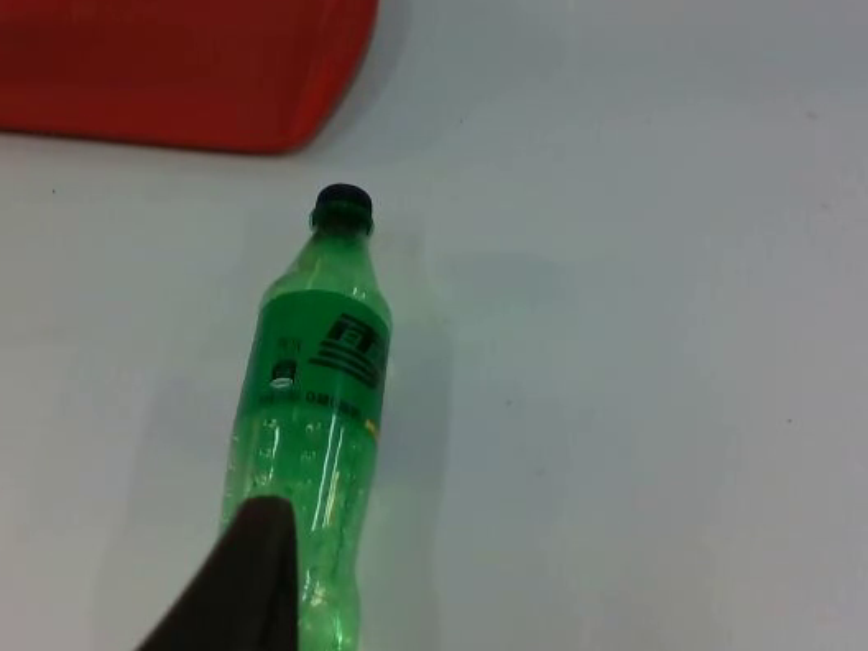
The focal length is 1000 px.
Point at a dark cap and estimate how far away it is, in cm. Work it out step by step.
Position in the image: (344, 203)
Edge pixels: (315, 204), (371, 210)
Span in pixels = √((371 - 315)² + (210 - 204)²) = 56 px
Physical span ≈ 2.7 cm
Distance = focal length · physical span / span in pixels = 1000 · 2.7 / 56 = 48.2 cm
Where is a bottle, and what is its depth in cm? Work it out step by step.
Position in the image: (303, 449)
Edge pixels: (238, 411), (378, 425)
Span in pixels = √((378 - 238)² + (425 - 411)²) = 141 px
Physical span ≈ 5.7 cm
Distance = focal length · physical span / span in pixels = 1000 · 5.7 / 141 = 40.4 cm
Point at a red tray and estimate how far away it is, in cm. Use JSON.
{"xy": [165, 18], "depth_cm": 65.1}
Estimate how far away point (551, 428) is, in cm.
45.2
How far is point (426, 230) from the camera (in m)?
0.53
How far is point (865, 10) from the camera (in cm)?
65.3
